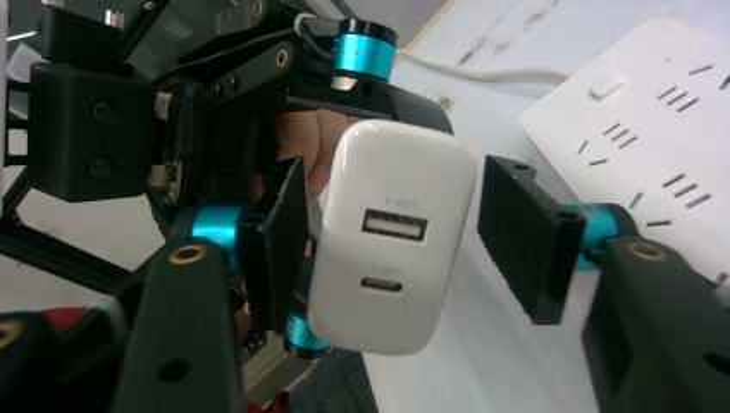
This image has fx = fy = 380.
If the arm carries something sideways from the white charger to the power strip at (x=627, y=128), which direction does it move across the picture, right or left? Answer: right
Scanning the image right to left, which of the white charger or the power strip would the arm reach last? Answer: the white charger
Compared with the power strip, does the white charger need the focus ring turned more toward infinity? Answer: no
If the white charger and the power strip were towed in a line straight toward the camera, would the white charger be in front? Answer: yes
